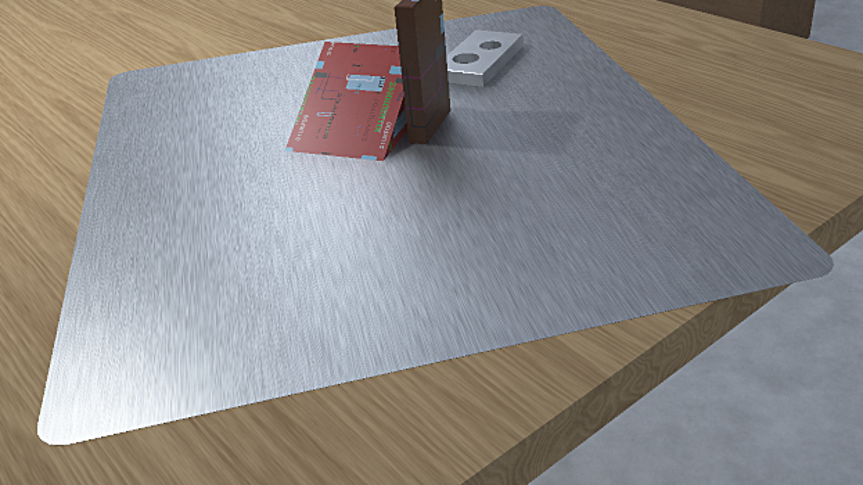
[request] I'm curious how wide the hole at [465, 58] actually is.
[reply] about 23 millimetres
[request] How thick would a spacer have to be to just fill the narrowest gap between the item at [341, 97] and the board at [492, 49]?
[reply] about 50 millimetres
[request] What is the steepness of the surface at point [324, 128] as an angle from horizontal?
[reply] about 31 degrees
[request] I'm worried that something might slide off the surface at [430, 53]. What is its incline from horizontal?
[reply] about 90 degrees
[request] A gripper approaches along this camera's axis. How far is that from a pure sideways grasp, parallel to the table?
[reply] about 34 degrees
